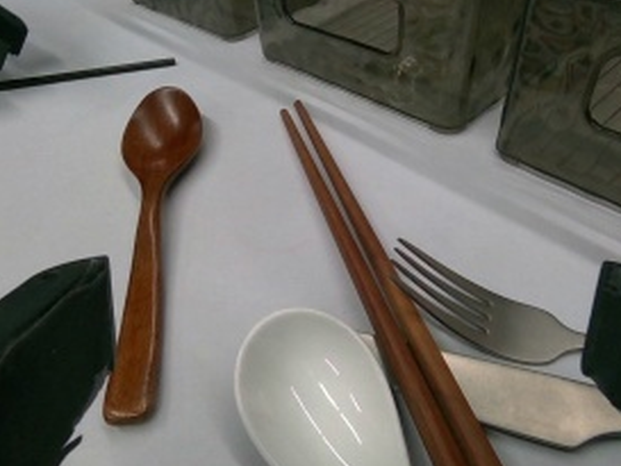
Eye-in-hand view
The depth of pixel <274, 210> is 21.9 centimeters.
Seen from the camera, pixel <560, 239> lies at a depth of 19.1 centimeters.
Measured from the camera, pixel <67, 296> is 7.3 centimeters away.
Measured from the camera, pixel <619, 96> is 24.0 centimeters away.
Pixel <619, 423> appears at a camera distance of 13.7 centimeters.
